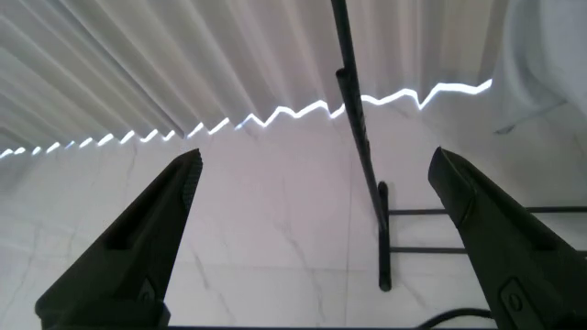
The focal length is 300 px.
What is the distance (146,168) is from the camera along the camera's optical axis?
1.712 m

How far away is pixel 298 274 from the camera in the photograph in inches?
44.07

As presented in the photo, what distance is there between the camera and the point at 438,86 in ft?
4.491

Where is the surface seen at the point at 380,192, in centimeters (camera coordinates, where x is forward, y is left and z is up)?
(118.0, -34.6, -9.9)

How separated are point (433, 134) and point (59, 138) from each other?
2371mm

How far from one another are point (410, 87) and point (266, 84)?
27.08 inches

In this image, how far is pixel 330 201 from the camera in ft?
4.101

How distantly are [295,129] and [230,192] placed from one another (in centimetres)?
44.9

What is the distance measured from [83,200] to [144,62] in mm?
946

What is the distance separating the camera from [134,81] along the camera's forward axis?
4.815ft

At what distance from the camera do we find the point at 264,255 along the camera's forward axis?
3.950ft

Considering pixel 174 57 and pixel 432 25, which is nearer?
pixel 432 25

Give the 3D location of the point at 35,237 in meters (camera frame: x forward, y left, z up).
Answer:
(1.683, 1.470, -0.405)

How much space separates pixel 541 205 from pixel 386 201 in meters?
0.499

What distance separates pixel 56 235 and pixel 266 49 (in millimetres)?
1540

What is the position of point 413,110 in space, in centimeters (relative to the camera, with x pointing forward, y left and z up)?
(137.4, -55.6, 26.1)

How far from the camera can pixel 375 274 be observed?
1038mm

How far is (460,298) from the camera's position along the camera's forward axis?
3.034 ft

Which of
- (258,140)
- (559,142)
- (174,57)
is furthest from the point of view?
(258,140)

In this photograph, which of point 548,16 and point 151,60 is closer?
point 548,16

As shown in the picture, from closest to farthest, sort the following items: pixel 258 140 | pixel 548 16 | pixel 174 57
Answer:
pixel 548 16
pixel 174 57
pixel 258 140

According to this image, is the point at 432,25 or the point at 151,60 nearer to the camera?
the point at 432,25

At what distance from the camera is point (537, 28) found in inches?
19.96
